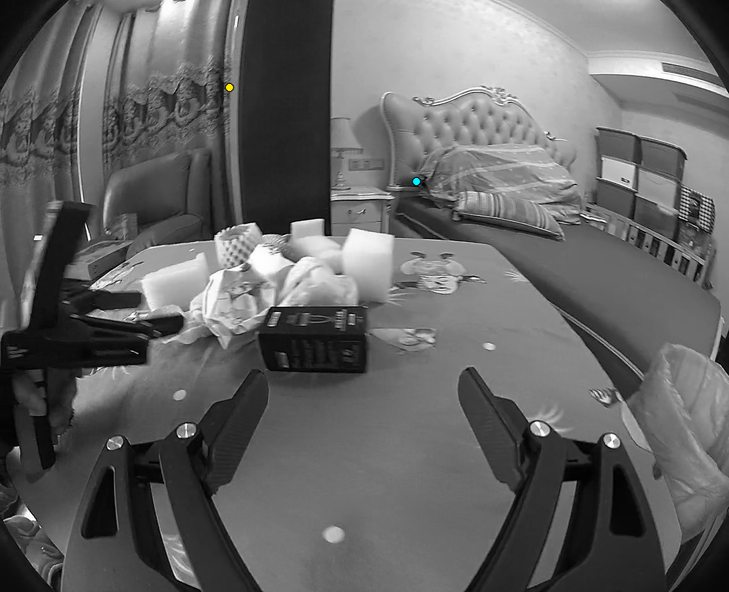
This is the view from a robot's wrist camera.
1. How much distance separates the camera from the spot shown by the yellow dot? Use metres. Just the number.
1.20
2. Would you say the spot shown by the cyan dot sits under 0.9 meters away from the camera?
No.
